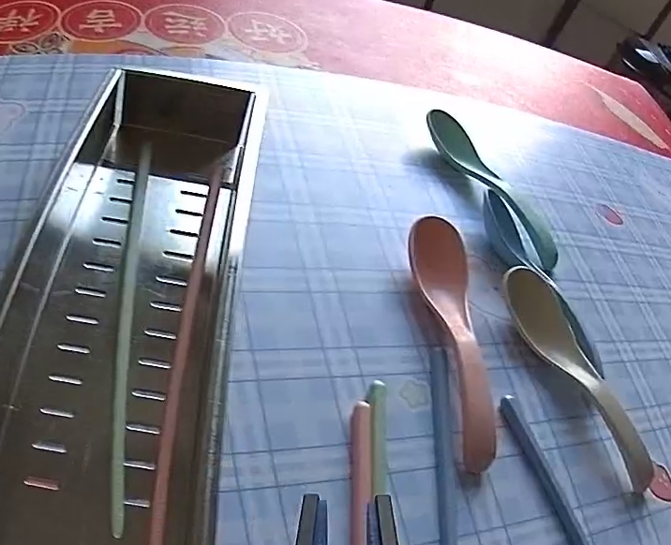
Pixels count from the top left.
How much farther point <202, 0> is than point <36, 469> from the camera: 0.304 meters.
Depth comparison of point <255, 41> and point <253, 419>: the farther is point <255, 41>.
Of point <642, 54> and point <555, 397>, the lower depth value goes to point <555, 397>.
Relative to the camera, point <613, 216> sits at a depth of 0.465 meters.
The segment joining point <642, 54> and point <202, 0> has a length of 1.239 meters.
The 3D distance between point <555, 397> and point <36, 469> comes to 0.266 meters.
